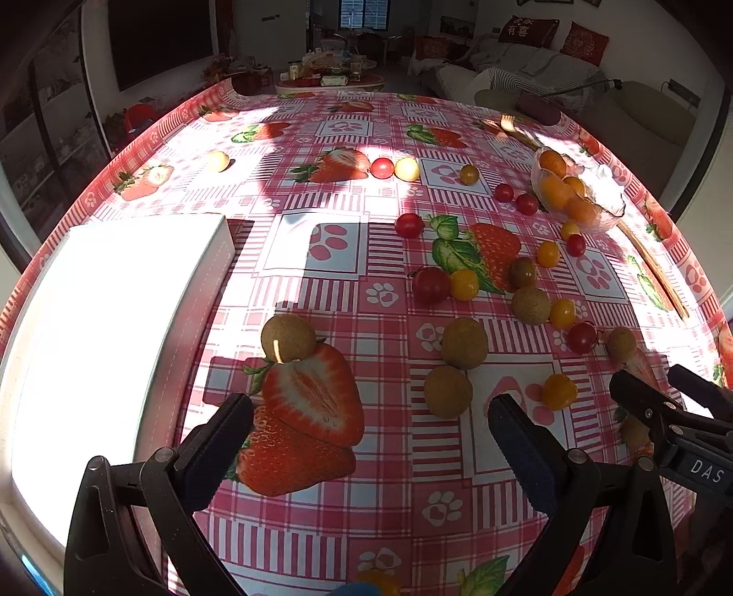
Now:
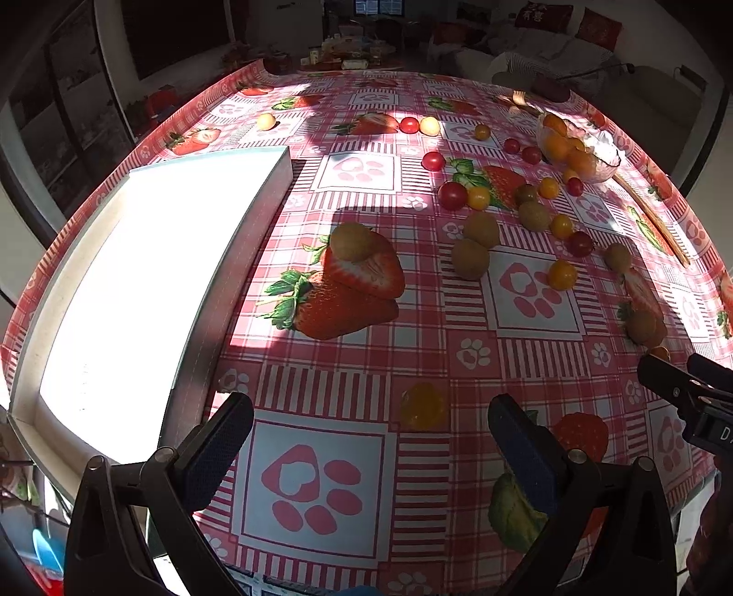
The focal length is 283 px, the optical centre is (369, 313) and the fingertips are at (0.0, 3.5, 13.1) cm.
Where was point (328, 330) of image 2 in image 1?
[274, 485]
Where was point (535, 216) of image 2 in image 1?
[534, 311]
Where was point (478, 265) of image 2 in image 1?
[457, 404]
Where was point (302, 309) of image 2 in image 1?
[244, 457]
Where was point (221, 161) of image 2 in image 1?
[155, 228]
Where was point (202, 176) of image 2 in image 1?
[136, 244]
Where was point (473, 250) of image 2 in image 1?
[451, 381]
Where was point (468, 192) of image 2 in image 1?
[452, 278]
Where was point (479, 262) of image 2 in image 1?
[458, 400]
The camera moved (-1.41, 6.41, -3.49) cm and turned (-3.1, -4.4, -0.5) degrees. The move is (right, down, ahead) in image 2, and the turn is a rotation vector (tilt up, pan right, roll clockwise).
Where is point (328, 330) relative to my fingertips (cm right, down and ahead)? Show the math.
Same point in image 1: (274, 485)
Lens distortion: too large to triangulate
Estimated depth ≈ 15.0 cm
Right of the camera = (x - centre x) * depth / focal length = (328 - 369) * 15.0 / 283 = -2.2 cm
Down from the camera = (y - centre y) * depth / focal length = (330 - 313) * 15.0 / 283 = 0.9 cm
From the fingertips = (right, down, depth) - fingertips = (-2.2, 0.9, 15.0) - (0.0, 3.5, 13.1) = (-2.2, -2.6, 1.9) cm
Would closing now pinch that exact spot? no
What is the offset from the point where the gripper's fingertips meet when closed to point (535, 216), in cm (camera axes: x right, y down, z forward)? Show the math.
Same point in image 1: (534, 311)
Lens distortion: too large to triangulate
Estimated depth ≈ 17.9 cm
Right of the camera ≈ 12.6 cm
Down from the camera ≈ -7.4 cm
From the fingertips = (right, down, depth) - fingertips = (12.6, -7.4, 17.9) - (0.0, 3.5, 13.1) = (12.6, -10.9, 4.8) cm
Would closing now pinch that exact spot? no
